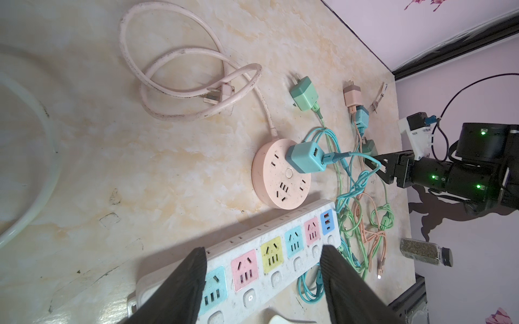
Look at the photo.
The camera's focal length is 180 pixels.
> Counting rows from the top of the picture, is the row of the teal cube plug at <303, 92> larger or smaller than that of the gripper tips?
Smaller.
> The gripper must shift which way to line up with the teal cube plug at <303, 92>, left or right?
right
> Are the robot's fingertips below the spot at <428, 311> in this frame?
Nope.
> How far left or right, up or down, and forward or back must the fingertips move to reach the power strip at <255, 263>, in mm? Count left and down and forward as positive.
7, 124, 81
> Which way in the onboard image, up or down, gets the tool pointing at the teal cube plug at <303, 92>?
up
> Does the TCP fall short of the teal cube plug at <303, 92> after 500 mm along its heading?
Nope.
